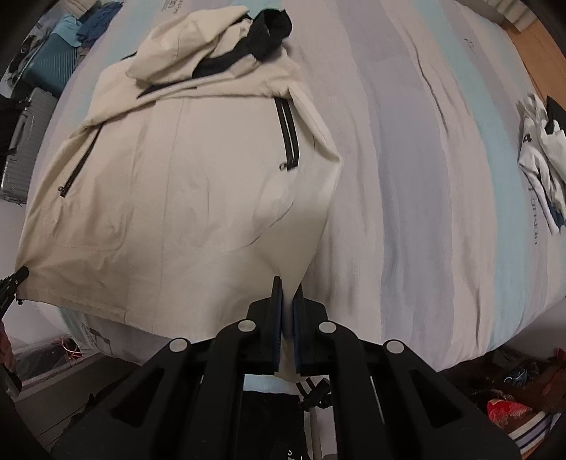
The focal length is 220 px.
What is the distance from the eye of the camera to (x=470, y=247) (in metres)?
0.269

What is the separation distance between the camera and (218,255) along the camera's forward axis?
0.877ft

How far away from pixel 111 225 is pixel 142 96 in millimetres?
241

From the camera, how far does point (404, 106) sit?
11.43 inches

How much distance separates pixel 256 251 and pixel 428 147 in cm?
31.3

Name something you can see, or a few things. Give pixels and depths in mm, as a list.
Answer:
- jacket (177, 198): 274 mm

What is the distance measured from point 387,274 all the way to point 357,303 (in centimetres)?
5.8

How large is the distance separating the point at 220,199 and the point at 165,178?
9.7 centimetres

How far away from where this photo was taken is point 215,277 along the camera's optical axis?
0.265 meters

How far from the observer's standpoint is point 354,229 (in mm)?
267

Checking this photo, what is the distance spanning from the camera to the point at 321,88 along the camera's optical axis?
0.286 meters

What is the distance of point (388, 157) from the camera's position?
0.927 feet

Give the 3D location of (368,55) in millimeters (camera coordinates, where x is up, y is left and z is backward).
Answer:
(329, -149, -291)

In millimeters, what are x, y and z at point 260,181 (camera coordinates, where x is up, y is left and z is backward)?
(64, 37, -276)

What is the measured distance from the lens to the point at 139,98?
280 mm
